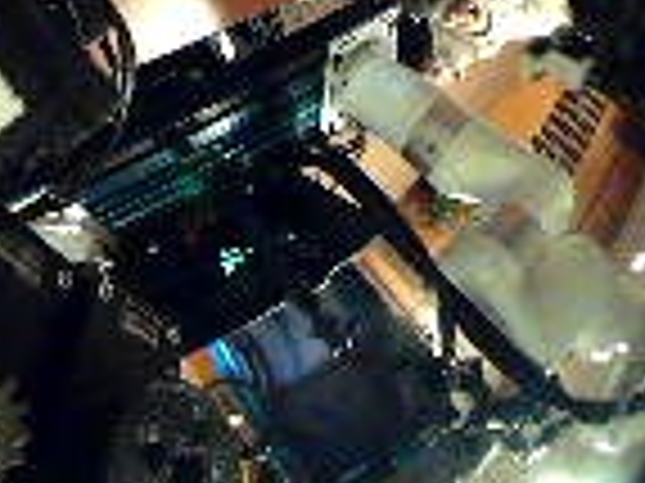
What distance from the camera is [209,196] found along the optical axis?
462 millimetres

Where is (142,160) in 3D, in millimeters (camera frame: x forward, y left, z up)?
(321, 183, 73)

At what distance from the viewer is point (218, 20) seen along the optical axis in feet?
0.600

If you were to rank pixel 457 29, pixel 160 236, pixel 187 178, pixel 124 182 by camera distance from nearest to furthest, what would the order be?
1. pixel 124 182
2. pixel 187 178
3. pixel 160 236
4. pixel 457 29

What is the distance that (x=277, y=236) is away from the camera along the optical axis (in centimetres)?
41.7

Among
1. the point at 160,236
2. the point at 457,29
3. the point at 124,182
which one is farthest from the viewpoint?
the point at 457,29

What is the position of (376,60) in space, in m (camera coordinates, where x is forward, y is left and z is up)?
(0.408, -0.080, 0.214)

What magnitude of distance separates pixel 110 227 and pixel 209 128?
0.183 m

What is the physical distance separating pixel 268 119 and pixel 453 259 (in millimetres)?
260

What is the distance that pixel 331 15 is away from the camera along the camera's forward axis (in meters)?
0.376

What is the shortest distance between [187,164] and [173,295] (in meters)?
0.201

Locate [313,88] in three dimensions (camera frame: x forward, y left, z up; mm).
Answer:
(410, 4, 185)

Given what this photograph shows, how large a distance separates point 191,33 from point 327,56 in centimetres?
23.1

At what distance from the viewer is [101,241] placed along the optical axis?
0.378 m

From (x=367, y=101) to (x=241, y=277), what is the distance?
0.277 meters

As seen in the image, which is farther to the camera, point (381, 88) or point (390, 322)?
point (390, 322)

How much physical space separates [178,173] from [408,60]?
0.876m

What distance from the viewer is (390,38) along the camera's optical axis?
42.9cm

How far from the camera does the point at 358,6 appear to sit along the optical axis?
15.22 inches

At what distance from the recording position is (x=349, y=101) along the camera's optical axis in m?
0.430

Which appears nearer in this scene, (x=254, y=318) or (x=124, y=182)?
(x=124, y=182)

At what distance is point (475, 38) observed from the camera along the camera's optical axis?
85.7cm

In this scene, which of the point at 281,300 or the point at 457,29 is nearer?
the point at 281,300
